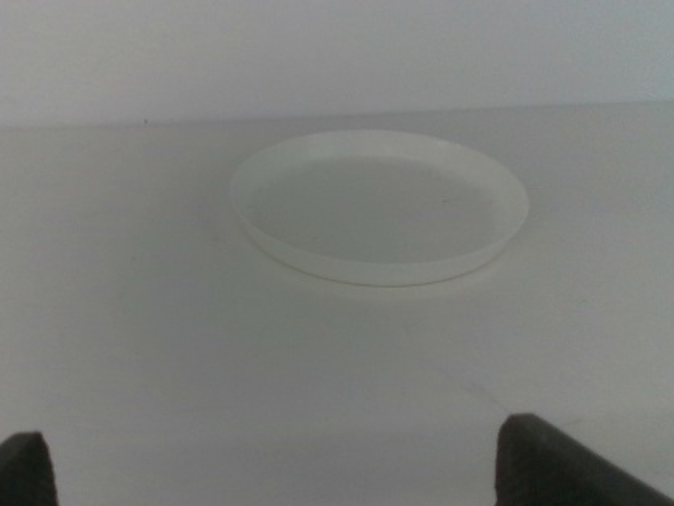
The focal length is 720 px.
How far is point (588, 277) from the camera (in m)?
0.410
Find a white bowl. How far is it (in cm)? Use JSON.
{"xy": [381, 208], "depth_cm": 47.7}
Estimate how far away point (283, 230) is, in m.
0.454
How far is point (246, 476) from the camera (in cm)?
29.4
